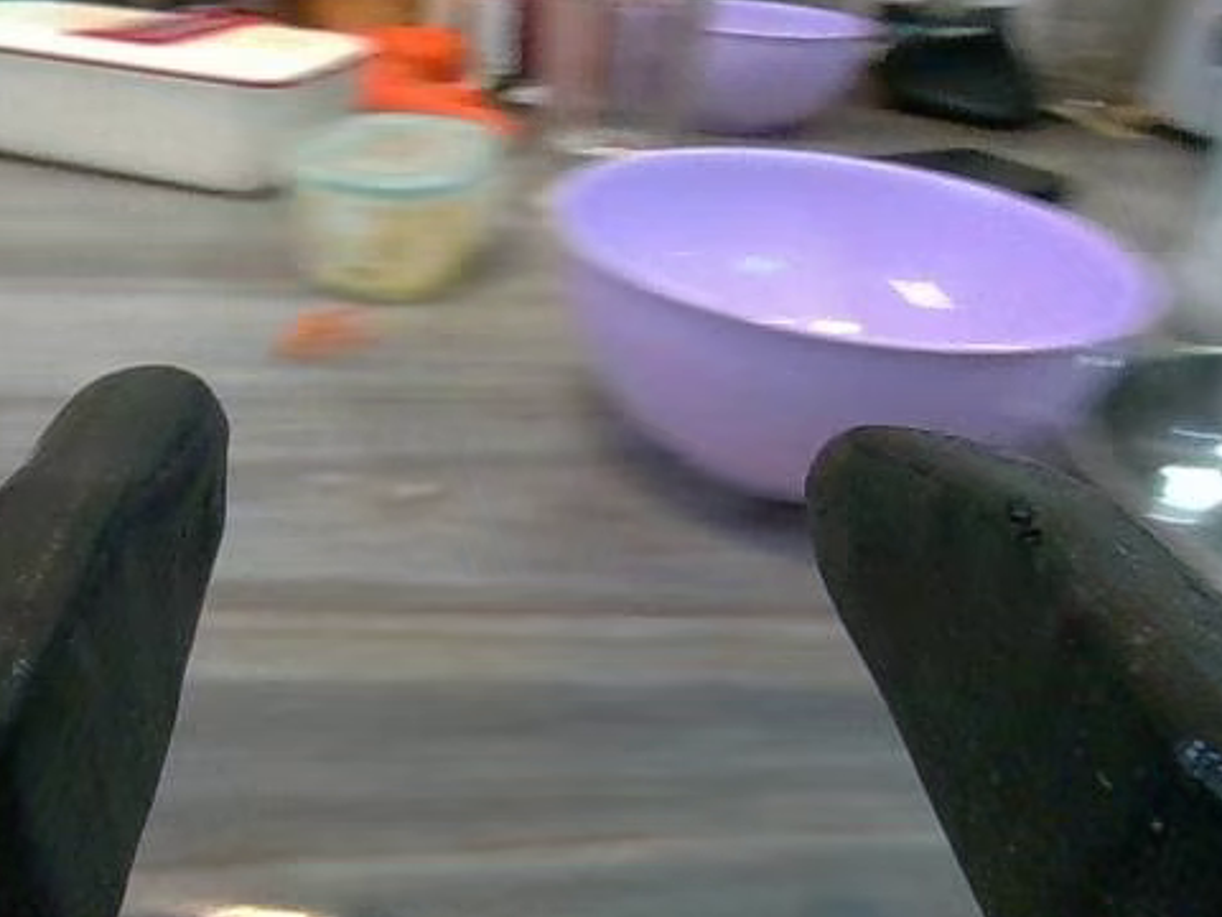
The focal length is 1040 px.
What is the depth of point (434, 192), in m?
0.34
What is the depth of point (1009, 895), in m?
0.07
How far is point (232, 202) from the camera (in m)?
0.45
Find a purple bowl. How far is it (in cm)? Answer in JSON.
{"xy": [775, 299], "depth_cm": 30.6}
